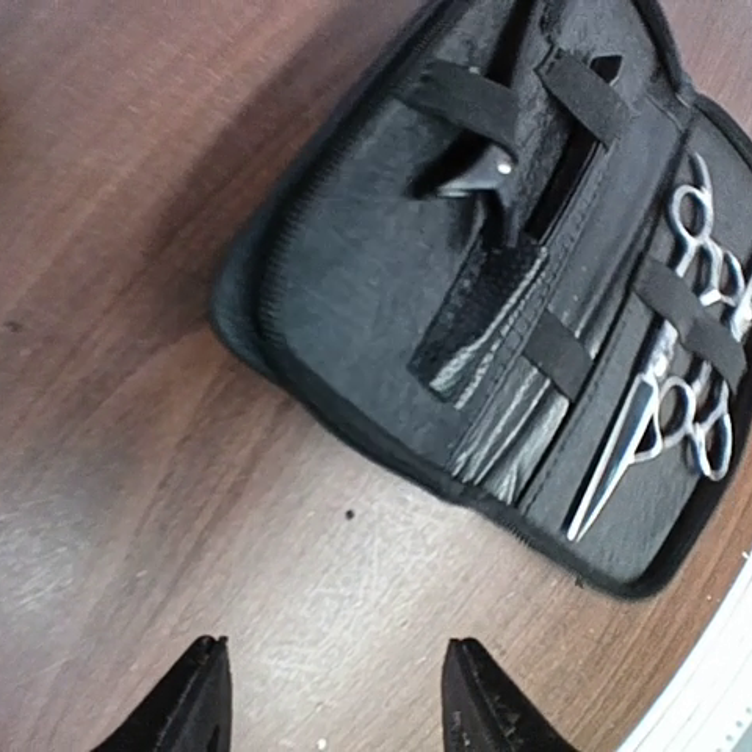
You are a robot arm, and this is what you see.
Within 0.02m, is the end effector aimed at the black case seen at (354, 281)?
[A] No
[B] Yes
[A]
In a straight line, how far is the black strap seen at (705, 337) from the fingertips?
[A] 0.191m
[B] 0.023m
[C] 0.094m
[D] 0.046m
[A]
How far does the arm still need to advance before the fingertips are even with the black case seen at (354, 281)?
[A] 0.082m
[B] 0.125m
[C] 0.054m
[A]
